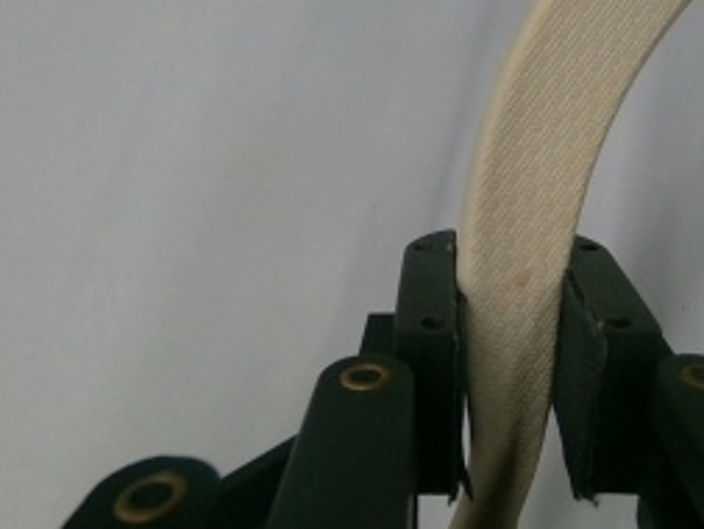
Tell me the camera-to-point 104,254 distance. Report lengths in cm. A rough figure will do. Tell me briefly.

That's 21 cm.

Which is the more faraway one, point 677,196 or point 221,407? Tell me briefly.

That would be point 221,407.

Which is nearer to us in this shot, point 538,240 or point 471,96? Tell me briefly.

Point 538,240 sits closer.

